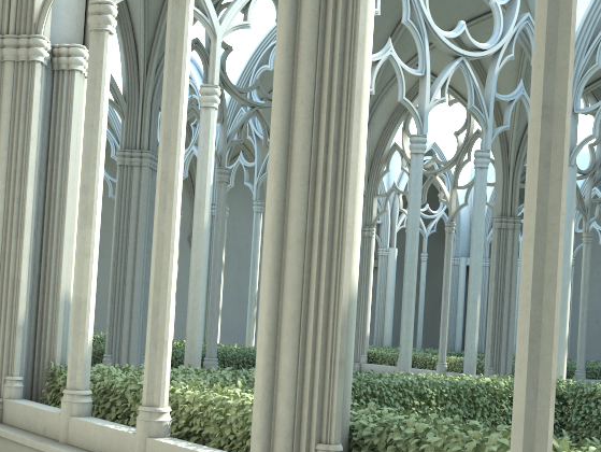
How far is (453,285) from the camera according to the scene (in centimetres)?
3238

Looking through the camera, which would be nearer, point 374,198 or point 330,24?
point 330,24

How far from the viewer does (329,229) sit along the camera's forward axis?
17.8 feet

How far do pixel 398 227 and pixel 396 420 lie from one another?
2513cm

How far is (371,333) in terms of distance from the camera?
35677 mm

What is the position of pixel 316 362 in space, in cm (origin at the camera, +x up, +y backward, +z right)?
(-77, -536, 9)

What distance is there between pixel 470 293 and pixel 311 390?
840 centimetres

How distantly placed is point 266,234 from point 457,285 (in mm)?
27520

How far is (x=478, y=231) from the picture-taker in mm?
13513

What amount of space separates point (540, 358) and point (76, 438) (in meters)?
4.53

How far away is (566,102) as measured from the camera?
436 cm

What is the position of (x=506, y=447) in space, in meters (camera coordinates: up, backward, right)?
(-1.14, -4.89, 1.06)

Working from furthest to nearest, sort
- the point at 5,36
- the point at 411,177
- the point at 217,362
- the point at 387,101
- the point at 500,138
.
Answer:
the point at 387,101, the point at 500,138, the point at 217,362, the point at 411,177, the point at 5,36

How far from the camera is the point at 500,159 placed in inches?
830

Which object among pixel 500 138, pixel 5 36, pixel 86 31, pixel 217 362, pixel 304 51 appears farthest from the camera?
pixel 500 138

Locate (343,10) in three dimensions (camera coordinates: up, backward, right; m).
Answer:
(1.22, -5.56, 0.24)

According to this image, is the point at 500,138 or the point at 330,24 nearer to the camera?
the point at 330,24

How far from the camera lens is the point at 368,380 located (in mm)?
10976

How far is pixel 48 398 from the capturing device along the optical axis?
896cm

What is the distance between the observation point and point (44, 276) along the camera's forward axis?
9277 mm

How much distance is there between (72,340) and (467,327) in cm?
701

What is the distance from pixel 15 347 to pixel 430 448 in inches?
199

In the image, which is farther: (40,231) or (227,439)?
(40,231)
